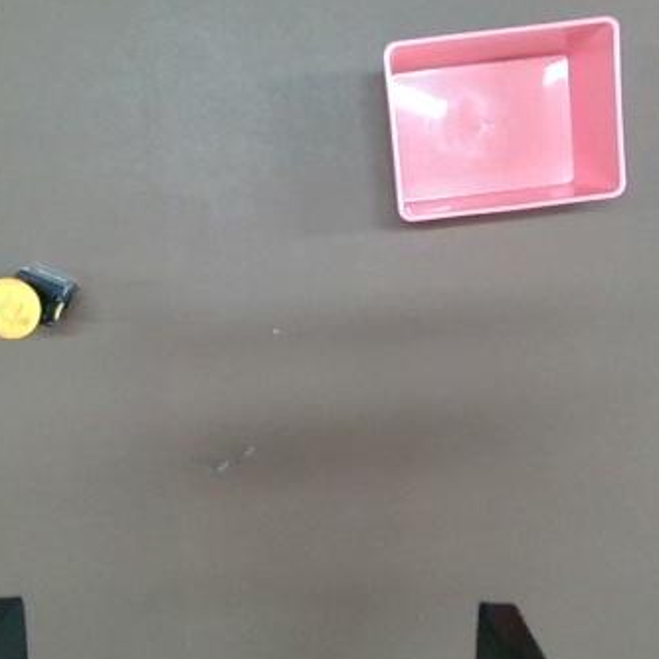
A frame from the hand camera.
Input: The yellow button: still ahead of the fingertips after they advance 0.26 meters in the direction they face? Return a boolean.
Output: True
Input: What horizontal-and-vertical displacement aligns the gripper with the yellow button?
Output: That's 0.175 meters to the left and 0.049 meters up.
